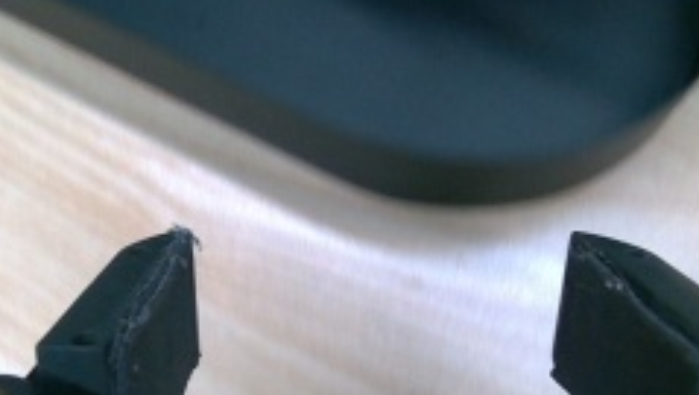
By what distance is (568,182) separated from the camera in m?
0.173

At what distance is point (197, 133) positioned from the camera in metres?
0.190

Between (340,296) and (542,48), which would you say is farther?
(542,48)

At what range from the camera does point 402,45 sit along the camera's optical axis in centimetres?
19.8

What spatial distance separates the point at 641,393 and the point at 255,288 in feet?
0.357

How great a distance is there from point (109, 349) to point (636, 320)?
65mm

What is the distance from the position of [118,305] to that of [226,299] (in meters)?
0.093

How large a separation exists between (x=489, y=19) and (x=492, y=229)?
6.9cm

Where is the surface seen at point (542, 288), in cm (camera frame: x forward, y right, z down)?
(16.8, 5.1, 2.4)

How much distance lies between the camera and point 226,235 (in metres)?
0.176

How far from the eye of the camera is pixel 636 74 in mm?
192

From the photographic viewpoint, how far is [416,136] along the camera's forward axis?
0.607 feet

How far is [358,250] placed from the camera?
0.568 ft

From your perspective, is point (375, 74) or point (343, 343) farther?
point (375, 74)

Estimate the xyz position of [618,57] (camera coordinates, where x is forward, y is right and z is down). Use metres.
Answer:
(0.195, 0.079, -0.041)

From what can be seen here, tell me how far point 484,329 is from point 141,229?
0.097m

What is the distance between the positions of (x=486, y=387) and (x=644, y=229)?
0.204 feet

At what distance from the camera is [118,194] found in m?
0.182

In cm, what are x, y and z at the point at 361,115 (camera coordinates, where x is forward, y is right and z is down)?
(18.8, 0.3, -2.3)

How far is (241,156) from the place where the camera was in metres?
0.186
